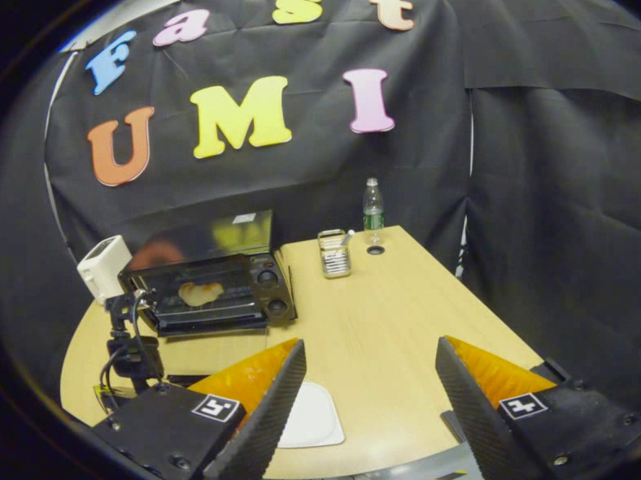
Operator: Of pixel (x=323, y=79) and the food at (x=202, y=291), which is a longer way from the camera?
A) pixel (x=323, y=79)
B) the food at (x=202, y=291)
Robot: A
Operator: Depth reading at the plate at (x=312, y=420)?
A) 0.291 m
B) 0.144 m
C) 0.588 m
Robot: A
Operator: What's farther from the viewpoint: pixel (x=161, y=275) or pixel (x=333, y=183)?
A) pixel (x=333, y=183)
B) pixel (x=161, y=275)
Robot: A
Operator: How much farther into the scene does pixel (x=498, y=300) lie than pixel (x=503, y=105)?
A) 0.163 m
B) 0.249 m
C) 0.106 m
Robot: B
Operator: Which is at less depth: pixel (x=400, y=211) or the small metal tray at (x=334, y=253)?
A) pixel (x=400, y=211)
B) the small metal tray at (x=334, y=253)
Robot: B
